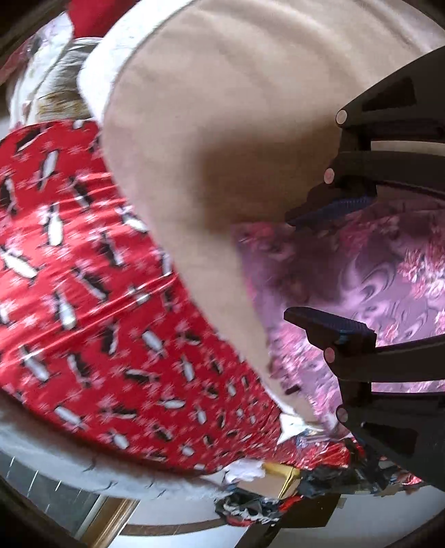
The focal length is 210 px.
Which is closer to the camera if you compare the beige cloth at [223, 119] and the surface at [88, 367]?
Comparing the beige cloth at [223, 119] and the surface at [88, 367], the smaller distance from the camera belongs to the beige cloth at [223, 119].

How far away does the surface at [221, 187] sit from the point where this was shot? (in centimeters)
The estimated depth of the surface at [221, 187] from the camera is 15 cm.

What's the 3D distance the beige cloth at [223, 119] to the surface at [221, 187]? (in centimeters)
The beige cloth at [223, 119] and the surface at [221, 187] are 5 cm apart.

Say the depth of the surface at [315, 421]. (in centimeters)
The camera is separated from the surface at [315, 421] by 45 cm.

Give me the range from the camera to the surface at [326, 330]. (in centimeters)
Along the camera's viewing axis, the surface at [326, 330] is 8 cm out.

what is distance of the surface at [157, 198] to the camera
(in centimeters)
The depth at the surface at [157, 198] is 17 cm.

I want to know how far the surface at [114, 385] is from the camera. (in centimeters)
The surface at [114, 385] is at a depth of 21 cm.

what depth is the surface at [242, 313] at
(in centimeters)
Seen from the camera, the surface at [242, 313] lies at a depth of 24 cm.

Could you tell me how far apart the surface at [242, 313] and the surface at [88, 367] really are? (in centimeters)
distance from the surface at [242, 313] to the surface at [88, 367] is roughly 20 cm

